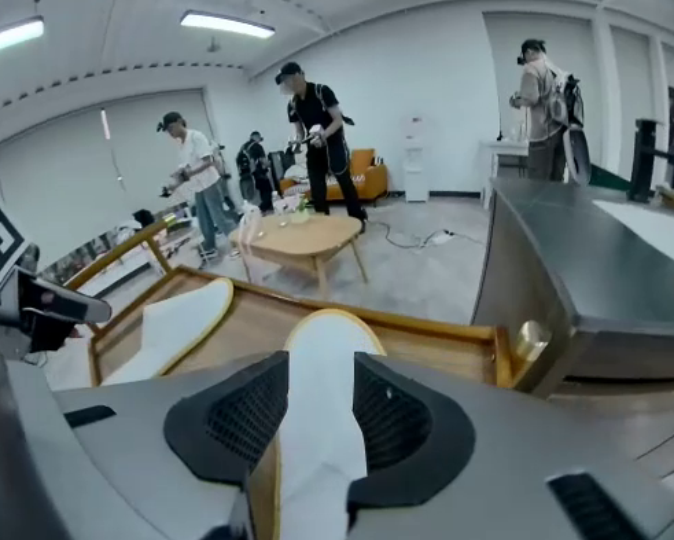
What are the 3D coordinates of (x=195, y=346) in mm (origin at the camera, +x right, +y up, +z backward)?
(-194, -111, -246)

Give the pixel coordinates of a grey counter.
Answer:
(612,260)

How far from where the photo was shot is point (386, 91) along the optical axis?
2240 mm

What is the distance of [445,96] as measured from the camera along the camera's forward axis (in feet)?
6.42

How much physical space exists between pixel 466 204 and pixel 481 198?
318 mm

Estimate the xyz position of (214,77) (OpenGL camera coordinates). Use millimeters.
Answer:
(-2101, 3345, -2401)

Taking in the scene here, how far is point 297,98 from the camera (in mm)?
1379

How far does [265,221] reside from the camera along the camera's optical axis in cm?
147.4

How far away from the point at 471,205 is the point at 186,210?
4197 mm

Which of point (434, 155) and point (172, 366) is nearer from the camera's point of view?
point (172, 366)

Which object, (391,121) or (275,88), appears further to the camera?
(275,88)

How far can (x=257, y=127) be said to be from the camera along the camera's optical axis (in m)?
3.42

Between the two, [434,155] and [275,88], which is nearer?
[434,155]

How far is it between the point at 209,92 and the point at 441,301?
14.557 feet

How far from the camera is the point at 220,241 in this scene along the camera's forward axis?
2.73 metres

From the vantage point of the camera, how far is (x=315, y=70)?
95.63 inches

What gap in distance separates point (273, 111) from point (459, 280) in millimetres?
4065

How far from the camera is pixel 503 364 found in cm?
14.1
